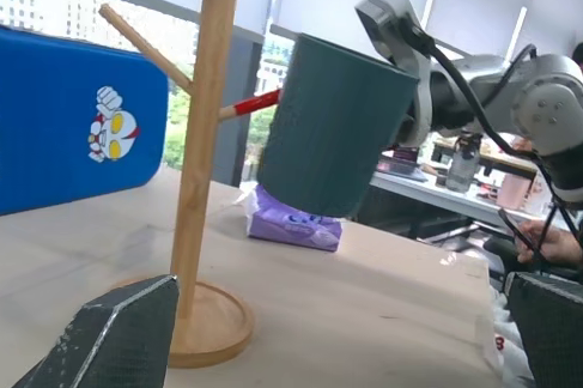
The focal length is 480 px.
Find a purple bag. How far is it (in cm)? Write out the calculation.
Position in the image: (293, 224)
Opposite edges: (245, 207), (338, 246)
Apparent size = sqrt((338 - 245)^2 + (246 - 207)^2) = 101 px
Real size ≈ 12.4 cm
Depth = focal length * real size / apparent size = 480 * 12.4 / 101 = 58.9 cm
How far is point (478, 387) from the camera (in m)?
0.374
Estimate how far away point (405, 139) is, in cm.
37.0
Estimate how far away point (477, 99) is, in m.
0.368
